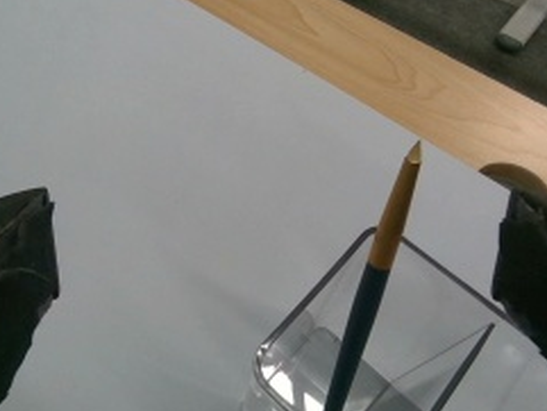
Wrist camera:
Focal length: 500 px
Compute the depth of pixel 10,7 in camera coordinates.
Depth: 32.9 centimeters.
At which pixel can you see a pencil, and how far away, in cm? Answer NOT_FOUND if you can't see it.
371,296, 15.6 centimeters
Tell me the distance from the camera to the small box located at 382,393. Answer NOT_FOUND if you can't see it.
About 22.7 centimeters.
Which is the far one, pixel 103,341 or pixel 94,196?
Pixel 94,196 is further.
